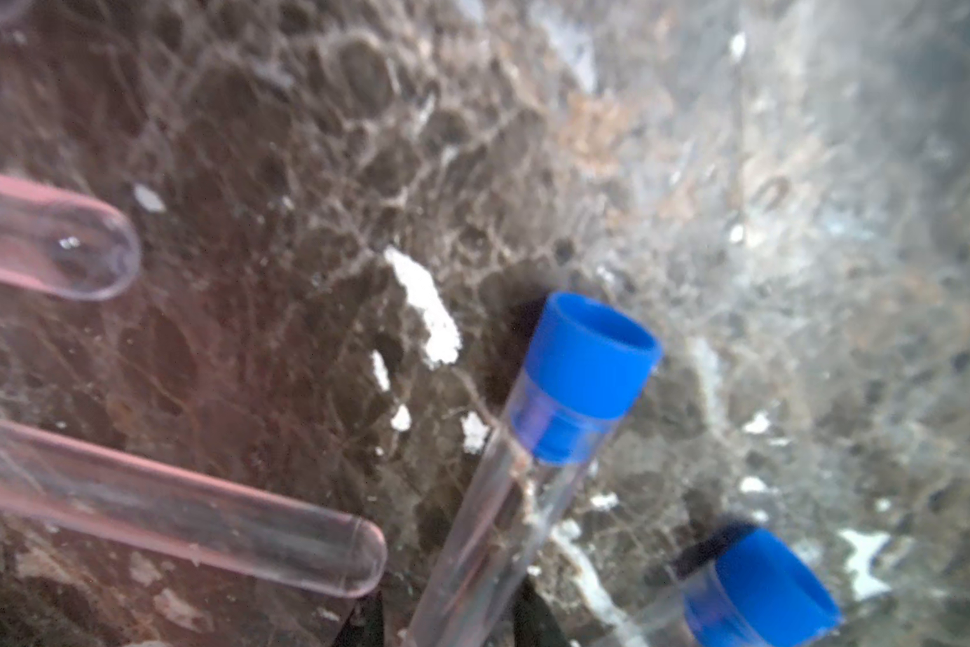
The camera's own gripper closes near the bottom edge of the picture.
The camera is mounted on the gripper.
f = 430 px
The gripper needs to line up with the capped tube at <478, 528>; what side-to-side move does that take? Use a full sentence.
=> The lateral offset of the capped tube at <478, 528> from the gripper fingertips is 0.7 cm to the right.
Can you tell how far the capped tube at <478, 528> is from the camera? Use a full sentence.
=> Relative to the camera, the capped tube at <478, 528> sits at a depth of 8.2 cm.
